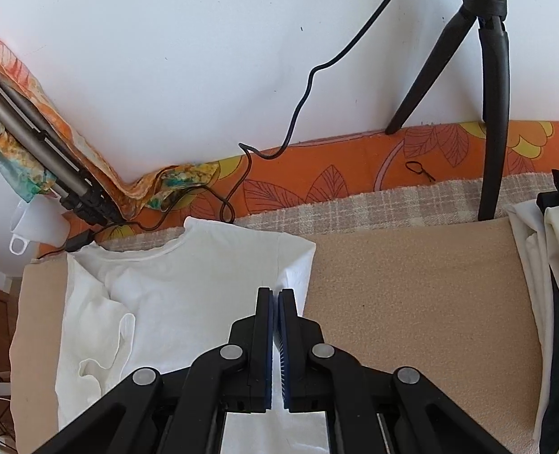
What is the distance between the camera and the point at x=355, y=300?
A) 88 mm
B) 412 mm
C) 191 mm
C
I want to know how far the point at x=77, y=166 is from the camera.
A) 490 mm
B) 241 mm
B
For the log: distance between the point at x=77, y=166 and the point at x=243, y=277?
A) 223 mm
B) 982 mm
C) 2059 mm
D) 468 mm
A
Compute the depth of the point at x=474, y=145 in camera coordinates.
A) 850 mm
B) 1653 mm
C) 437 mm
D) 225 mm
D
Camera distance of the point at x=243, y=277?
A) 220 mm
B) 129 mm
A
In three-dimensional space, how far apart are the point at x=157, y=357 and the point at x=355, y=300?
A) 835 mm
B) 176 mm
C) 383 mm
B
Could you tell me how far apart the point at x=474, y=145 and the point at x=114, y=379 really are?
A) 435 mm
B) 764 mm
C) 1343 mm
A
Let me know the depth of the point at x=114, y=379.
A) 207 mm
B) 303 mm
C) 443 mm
A
